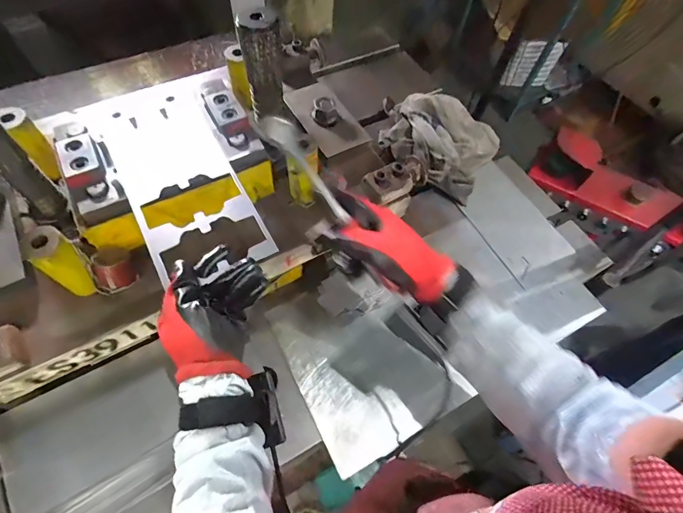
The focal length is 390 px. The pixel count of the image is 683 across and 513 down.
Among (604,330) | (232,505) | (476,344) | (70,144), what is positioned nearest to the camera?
(232,505)

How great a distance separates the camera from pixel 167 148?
18.95 inches

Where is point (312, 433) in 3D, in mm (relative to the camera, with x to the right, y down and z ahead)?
(-40, 243, 528)

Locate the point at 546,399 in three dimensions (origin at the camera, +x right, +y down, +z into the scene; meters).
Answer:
(0.188, 0.131, 0.353)

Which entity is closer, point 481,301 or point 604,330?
point 481,301

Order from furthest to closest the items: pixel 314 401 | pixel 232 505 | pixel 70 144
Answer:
pixel 314 401, pixel 70 144, pixel 232 505

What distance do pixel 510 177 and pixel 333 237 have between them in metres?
0.544

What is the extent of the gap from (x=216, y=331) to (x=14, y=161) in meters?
0.287

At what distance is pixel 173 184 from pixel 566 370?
46.3 centimetres

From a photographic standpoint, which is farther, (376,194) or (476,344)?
(376,194)

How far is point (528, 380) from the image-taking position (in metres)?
0.362

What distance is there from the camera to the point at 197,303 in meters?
0.349

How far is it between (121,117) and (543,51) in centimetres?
207.2

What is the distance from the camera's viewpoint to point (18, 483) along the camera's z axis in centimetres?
41.2

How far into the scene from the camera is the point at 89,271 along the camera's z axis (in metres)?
0.444

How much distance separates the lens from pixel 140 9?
1807 millimetres

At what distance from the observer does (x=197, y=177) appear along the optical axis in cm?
45.7

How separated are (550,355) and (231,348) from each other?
0.307 m

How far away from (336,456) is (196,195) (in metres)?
0.392

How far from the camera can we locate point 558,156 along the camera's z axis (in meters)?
1.097

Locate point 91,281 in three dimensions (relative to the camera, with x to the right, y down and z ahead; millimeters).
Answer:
(-293, 30, 451)

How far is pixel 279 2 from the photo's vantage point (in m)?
0.906

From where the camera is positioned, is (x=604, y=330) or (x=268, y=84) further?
(x=604, y=330)
